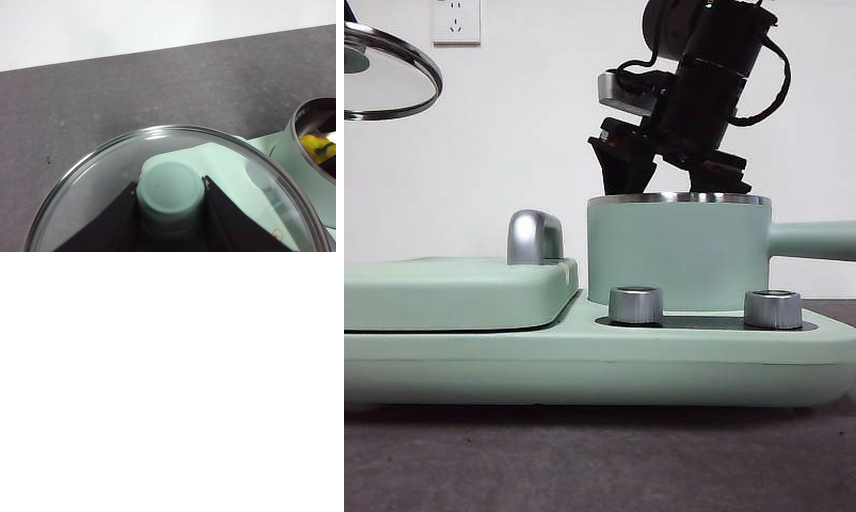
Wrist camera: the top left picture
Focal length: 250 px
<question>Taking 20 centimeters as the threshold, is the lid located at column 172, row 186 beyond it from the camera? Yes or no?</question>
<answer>No</answer>
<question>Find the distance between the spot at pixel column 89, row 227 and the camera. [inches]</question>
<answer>3 inches</answer>
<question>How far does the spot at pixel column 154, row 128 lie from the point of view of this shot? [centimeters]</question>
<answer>18 centimeters</answer>
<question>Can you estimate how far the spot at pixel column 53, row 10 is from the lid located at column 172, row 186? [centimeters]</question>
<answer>53 centimeters</answer>
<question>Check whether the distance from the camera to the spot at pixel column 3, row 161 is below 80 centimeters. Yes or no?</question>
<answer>Yes</answer>
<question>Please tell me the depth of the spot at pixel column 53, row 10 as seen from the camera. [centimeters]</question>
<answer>50 centimeters</answer>
